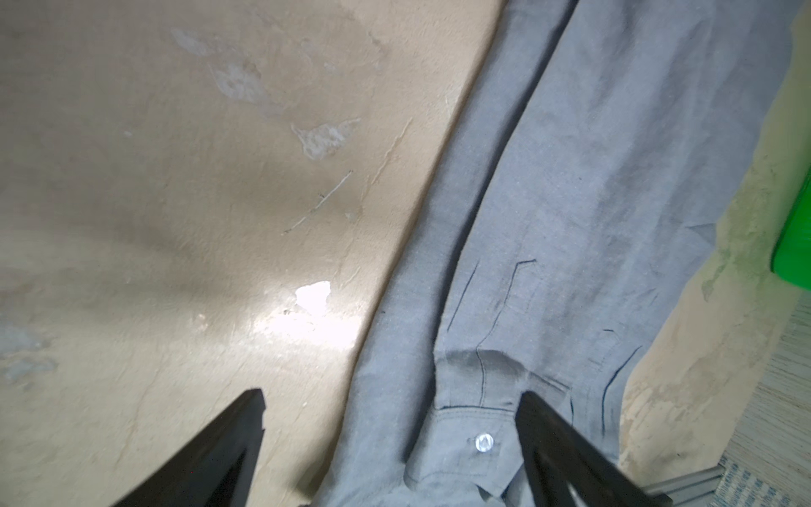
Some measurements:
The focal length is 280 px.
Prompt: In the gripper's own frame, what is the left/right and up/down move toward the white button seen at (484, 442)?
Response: It's 6.3 cm right and 10.0 cm down.

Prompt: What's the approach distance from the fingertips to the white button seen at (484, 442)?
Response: 4.7 cm forward.

